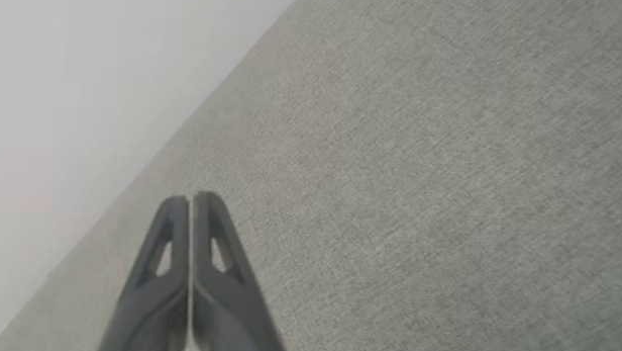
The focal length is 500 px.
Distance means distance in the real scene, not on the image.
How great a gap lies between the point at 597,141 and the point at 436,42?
0.296 feet

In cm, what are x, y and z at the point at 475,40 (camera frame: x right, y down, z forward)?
(7.0, -5.9, 23.6)

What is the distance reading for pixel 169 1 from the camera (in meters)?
0.528

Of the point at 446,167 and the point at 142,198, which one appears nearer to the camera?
the point at 446,167

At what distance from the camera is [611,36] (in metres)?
0.196

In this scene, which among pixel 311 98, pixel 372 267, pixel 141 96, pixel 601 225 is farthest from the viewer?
pixel 141 96

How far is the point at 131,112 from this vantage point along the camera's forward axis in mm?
564

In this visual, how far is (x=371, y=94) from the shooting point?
10.41 inches

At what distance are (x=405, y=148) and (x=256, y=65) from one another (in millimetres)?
189

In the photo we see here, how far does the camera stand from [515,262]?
0.184 meters

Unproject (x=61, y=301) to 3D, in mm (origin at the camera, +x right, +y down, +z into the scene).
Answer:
(-227, 120, 435)

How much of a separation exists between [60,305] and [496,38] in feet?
1.325

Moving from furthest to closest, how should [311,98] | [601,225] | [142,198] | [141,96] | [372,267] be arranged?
[141,96]
[142,198]
[311,98]
[372,267]
[601,225]

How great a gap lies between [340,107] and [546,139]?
0.351 feet

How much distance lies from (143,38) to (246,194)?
323 millimetres

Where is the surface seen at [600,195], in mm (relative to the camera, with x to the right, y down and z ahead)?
(85, 5, 176)

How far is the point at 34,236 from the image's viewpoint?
58.6 centimetres

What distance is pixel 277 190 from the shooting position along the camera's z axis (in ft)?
0.919

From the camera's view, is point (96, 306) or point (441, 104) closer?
point (441, 104)

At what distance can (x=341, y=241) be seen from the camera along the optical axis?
0.232 m

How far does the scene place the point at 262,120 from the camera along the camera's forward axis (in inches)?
13.08

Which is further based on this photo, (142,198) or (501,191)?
(142,198)

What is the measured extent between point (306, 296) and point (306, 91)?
0.130 m
